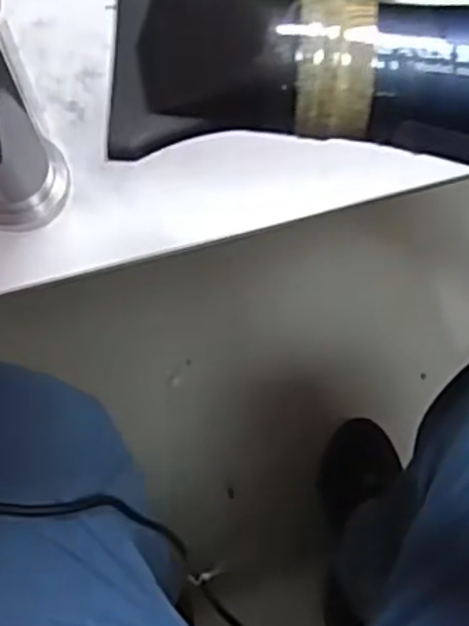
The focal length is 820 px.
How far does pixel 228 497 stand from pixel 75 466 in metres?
0.45

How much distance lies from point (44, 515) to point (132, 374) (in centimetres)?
53.7

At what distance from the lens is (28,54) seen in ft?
1.35

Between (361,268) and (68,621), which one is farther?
(361,268)

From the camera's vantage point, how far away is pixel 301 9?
0.25 meters

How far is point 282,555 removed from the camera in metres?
1.03

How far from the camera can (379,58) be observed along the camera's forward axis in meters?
0.25

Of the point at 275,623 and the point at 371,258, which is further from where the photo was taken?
the point at 371,258

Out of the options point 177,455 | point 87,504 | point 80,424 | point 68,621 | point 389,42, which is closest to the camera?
point 389,42

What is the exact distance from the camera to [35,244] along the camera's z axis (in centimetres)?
38.5

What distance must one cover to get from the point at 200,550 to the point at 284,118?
2.731 ft

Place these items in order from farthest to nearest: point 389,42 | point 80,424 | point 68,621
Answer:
point 80,424 > point 68,621 > point 389,42

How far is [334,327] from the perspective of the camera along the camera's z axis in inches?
44.01

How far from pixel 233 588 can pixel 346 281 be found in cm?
43.0

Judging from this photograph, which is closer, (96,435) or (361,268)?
(96,435)

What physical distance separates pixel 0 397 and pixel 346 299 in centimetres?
62.3

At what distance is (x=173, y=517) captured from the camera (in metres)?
1.02

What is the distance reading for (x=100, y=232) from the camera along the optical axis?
15.49 inches

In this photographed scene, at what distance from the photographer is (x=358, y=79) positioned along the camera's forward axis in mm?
253

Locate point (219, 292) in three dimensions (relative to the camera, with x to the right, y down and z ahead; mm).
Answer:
(-19, -28, 1109)

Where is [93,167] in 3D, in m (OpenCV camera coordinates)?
(-0.068, -0.070, 0.397)

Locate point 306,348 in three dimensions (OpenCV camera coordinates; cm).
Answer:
(9.9, 4.9, 111.2)

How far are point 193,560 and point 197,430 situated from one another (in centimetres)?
16.1
